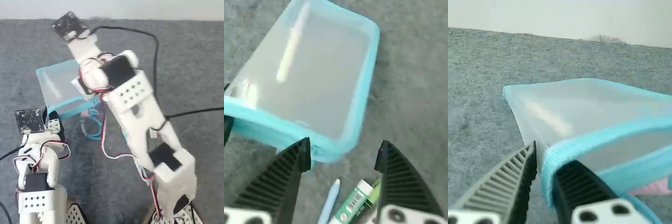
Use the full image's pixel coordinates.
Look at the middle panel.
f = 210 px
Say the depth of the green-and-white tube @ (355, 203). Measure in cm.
26.7

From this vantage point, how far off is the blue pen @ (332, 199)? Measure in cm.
27.4

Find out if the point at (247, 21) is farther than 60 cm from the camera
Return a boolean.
false

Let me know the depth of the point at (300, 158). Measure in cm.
11.7

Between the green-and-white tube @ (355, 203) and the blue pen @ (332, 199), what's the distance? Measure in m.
0.030

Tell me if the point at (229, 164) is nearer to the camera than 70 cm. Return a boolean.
true

